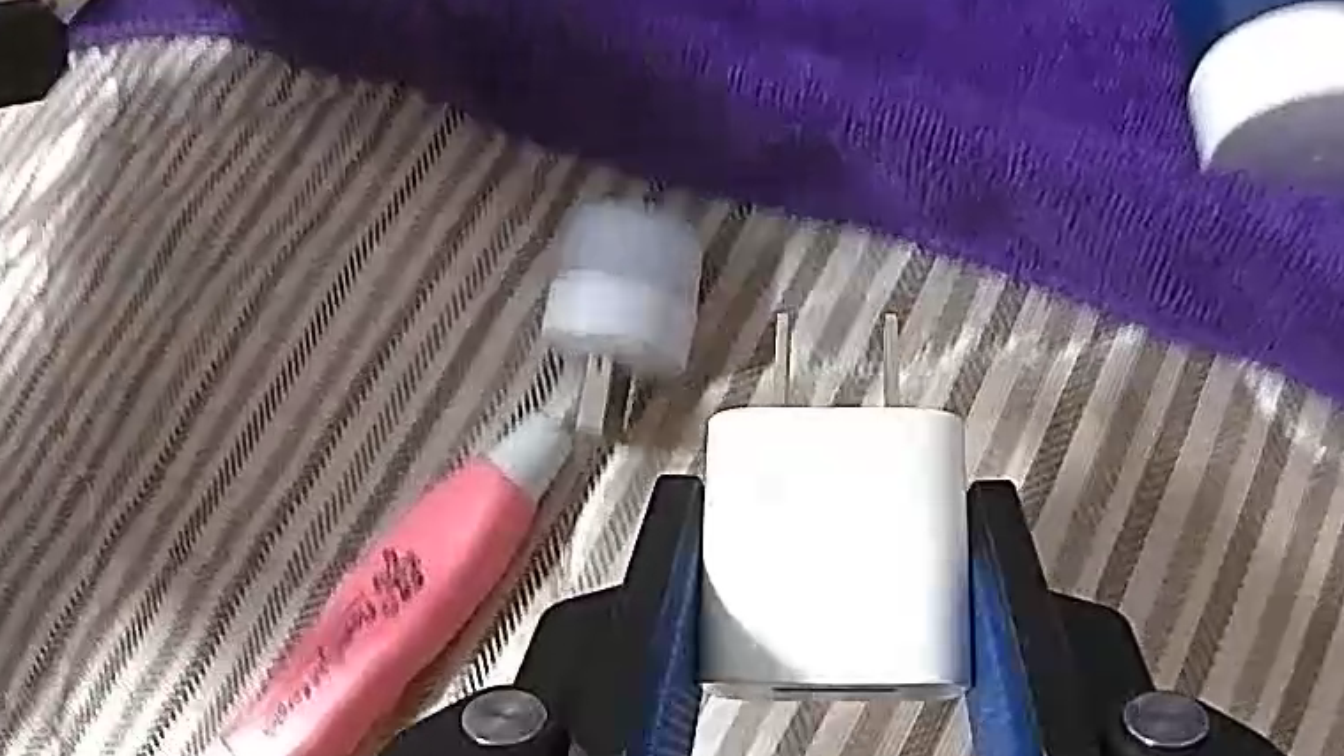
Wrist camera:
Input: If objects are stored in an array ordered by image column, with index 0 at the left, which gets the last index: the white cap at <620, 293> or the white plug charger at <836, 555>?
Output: The white plug charger.
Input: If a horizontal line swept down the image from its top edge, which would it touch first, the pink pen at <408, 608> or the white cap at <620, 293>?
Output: The white cap.
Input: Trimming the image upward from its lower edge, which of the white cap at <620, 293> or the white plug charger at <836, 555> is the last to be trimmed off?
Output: The white cap.
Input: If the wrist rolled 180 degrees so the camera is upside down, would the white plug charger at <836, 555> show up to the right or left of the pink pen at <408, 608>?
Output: Left.
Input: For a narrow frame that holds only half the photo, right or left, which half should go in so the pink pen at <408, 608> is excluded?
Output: Right.
